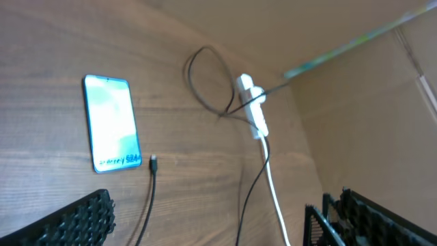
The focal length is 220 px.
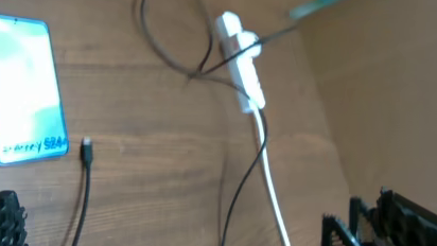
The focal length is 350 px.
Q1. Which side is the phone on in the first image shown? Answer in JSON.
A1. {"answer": "left"}

